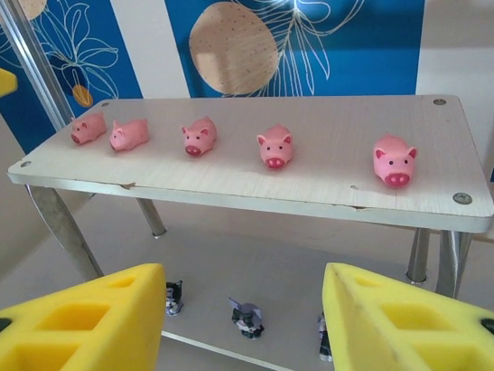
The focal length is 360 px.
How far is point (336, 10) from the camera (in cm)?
52.5
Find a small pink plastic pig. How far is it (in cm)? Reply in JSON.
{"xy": [395, 157], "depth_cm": 27.8}
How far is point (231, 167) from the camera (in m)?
0.35
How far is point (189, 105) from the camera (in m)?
0.49
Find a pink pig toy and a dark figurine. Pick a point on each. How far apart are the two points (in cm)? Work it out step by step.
Pink pig toy: at (275, 142), depth ≈ 32.6 cm
Dark figurine: at (247, 317), depth ≈ 46.4 cm
Offset in the image plane ≈ 22.5 cm
Depth offset = 46.4 − 32.6 = 13.8 cm
Total distance = √(offset in the image plane² + depth offset²) = √(22.5² + 13.8²) = 26.4 cm
